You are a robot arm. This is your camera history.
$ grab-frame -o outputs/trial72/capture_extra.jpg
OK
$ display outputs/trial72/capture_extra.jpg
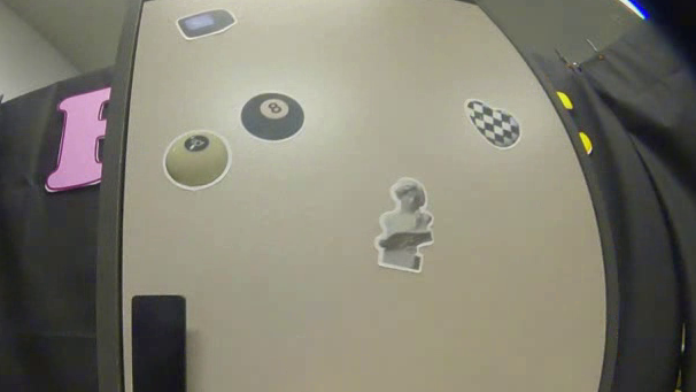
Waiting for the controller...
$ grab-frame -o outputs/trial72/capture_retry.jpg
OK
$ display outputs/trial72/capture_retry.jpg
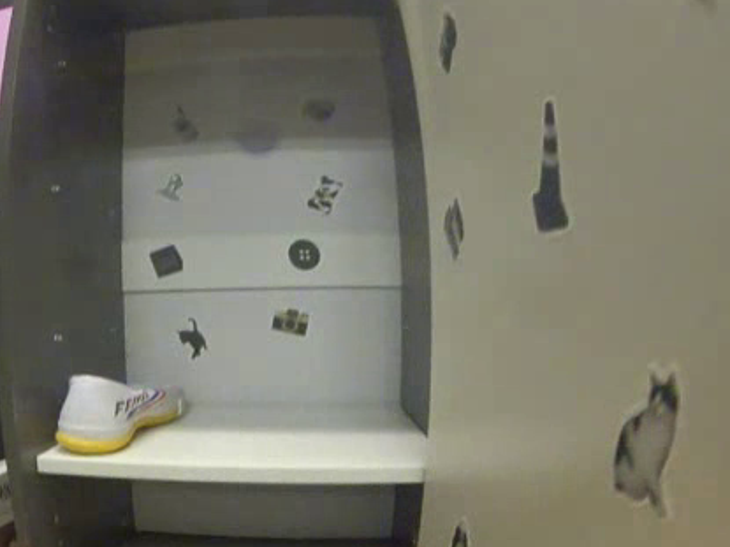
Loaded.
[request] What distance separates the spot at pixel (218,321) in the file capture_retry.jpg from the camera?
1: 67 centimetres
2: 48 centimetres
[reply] 1
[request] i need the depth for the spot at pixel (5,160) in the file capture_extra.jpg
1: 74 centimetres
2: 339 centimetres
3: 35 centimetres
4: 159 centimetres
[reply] 1
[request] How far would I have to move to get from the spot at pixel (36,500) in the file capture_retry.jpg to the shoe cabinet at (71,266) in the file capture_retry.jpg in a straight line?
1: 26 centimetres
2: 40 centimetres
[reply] 1
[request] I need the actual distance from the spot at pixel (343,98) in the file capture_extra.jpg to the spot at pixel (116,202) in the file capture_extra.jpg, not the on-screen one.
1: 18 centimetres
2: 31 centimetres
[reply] 1
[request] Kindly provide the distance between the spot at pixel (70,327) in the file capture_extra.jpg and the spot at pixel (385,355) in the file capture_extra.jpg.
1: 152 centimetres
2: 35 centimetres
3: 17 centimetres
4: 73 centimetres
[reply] 4
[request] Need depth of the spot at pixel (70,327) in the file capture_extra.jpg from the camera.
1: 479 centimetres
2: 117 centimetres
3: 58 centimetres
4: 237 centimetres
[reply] 3
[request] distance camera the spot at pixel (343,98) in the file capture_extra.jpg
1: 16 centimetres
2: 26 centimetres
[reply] 2
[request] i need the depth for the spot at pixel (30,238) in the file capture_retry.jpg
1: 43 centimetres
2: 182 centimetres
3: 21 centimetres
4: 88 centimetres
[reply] 1
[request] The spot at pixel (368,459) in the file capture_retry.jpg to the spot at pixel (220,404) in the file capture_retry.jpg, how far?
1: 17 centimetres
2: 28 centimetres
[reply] 2
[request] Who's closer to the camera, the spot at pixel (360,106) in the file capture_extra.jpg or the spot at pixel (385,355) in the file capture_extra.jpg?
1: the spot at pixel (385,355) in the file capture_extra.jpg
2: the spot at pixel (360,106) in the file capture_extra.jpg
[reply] 1
